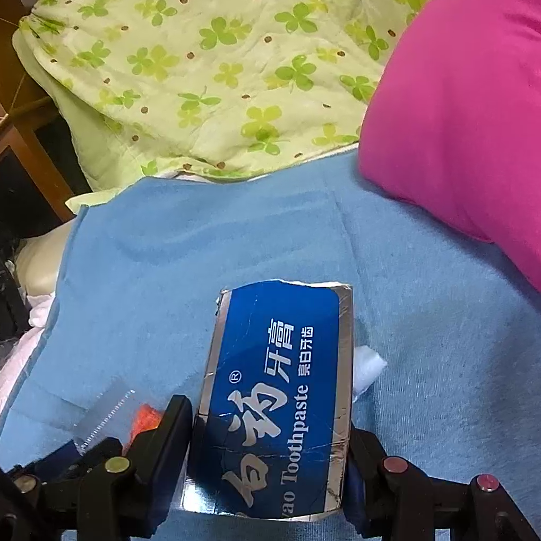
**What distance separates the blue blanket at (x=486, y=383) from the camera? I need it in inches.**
About 6.7 inches.

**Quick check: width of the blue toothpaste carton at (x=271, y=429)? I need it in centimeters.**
About 5.0 centimeters.

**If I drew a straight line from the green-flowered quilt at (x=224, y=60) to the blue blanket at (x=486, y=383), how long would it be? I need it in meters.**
About 0.837 meters.

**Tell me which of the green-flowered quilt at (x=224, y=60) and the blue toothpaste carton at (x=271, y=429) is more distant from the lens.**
The green-flowered quilt.

